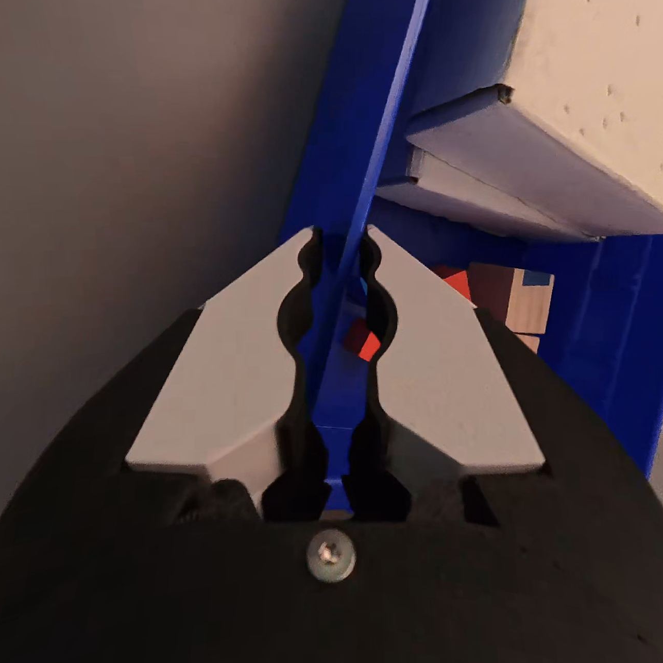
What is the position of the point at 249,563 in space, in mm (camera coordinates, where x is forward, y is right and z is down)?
(55, -10, 27)

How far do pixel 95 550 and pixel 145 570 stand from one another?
1.1cm

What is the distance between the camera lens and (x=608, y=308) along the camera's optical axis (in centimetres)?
24.6

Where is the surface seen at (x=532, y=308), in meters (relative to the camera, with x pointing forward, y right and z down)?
(0.247, 0.122, -0.017)

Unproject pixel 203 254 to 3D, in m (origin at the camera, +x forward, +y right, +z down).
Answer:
(0.199, -0.062, -0.040)

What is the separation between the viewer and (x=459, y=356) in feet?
0.274

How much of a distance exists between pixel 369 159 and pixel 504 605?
0.356 ft

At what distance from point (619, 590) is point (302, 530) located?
39mm

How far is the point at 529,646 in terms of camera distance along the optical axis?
0.048 metres

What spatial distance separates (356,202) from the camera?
0.407 ft

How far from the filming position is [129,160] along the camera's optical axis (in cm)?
17.5

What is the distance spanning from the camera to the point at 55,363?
7.28 inches

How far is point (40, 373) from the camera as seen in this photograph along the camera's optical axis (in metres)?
0.184

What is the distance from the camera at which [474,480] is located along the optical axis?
0.217 ft

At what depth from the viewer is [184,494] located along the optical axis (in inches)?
2.59
